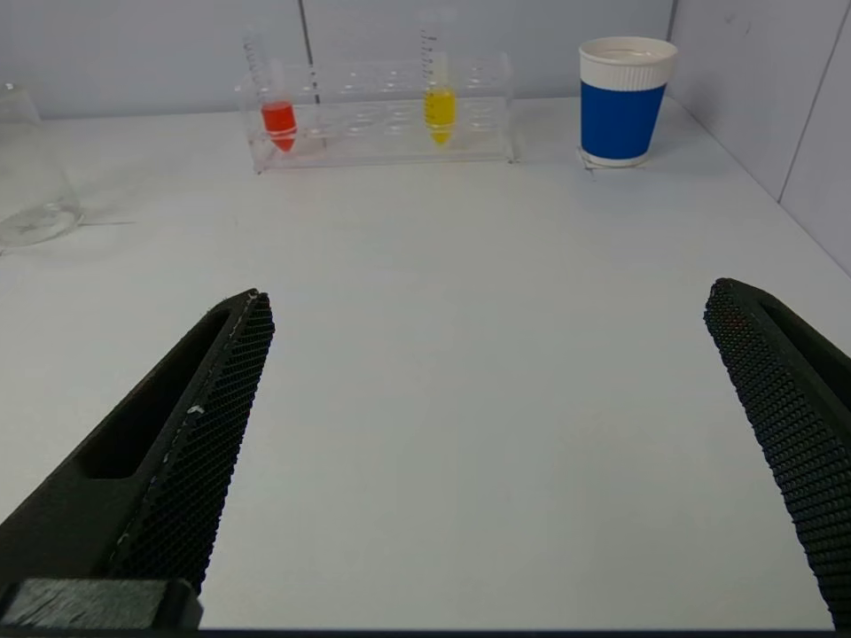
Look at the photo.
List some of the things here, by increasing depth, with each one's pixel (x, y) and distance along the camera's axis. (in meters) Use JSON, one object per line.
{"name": "blue paper cup", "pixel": [624, 80], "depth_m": 0.449}
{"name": "tube with yellow liquid", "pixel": [440, 98], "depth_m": 0.500}
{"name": "tube with red liquid", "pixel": [276, 106], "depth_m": 0.510}
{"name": "clear test tube rack", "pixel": [361, 112], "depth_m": 0.635}

